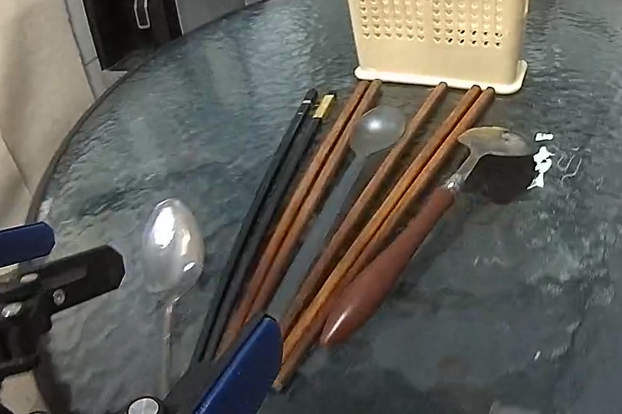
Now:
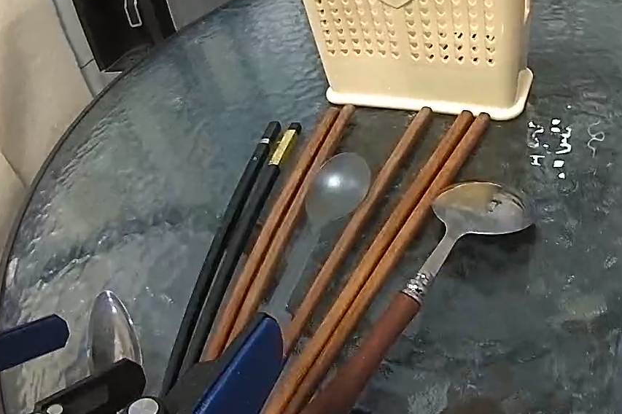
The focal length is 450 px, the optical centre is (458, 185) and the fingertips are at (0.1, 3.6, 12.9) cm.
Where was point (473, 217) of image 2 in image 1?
[491, 144]
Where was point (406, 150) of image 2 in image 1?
[430, 109]
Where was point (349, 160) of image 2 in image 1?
[387, 110]
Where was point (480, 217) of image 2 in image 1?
[497, 144]
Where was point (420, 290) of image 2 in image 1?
[455, 188]
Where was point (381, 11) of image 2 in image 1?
[413, 1]
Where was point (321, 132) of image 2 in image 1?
[354, 99]
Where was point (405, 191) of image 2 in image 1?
[432, 135]
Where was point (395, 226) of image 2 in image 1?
[427, 156]
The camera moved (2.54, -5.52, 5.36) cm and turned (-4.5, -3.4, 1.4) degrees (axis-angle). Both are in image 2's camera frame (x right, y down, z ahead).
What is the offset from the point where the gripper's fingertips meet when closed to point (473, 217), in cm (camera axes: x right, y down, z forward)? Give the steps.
In image 1: (491, 144)
Lens distortion: small
Without the rotation = (491, 144) rotated by (4.5, 3.4, -1.4) degrees = (517, 107)
Disparity in y = 107 - 217 = -110 px
Pixels from centre = 107 - 185 = -78 px
Depth = (focal length × move down - pixels from centre × move ahead) / disparity = (450 × (-5.52) - (-78) × 5.36) / (-110) = (-2484 - (-418.08)) / (-110) = -2065.92 / (-110) = 18.8 cm
Right of the camera = (x - centre x) × depth / focal length = (473 - 458) × 18.8 / 450 = 0.6 cm
Down from the camera = (y - centre y) × depth / focal length = (217 - 185) × 18.8 / 450 = 1.3 cm
Offset = (right, down, depth) - fingertips = (0.6, 1.3, 18.8) - (0.1, 3.6, 12.9) = (0.5, -2.3, 5.9) cm
Between the fingers? no
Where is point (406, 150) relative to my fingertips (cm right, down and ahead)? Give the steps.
In image 1: (430, 109)
Lens distortion: small
Without the rotation = (430, 109) rotated by (4.5, 3.4, -1.4) degrees = (454, 73)
Disparity in y = 73 - 150 = -77 px
Pixels from centre = 73 - 185 = -112 px
Depth = (focal length × move down - pixels from centre × move ahead) / disparity = (450 × (-5.52) - (-112) × 5.36) / (-77) = (-2484 - (-600.32)) / (-77) = -1883.68 / (-77) = 24.5 cm
Right of the camera = (x - centre x) × depth / focal length = (406 - 458) × 24.5 / 450 = -2.8 cm
Down from the camera = (y - centre y) × depth / focal length = (150 - 185) × 24.5 / 450 = -1.9 cm
Offset = (right, down, depth) - fingertips = (-2.8, -1.9, 24.5) - (0.1, 3.6, 12.9) = (-2.9, -5.5, 11.6) cm
Between the fingers? no
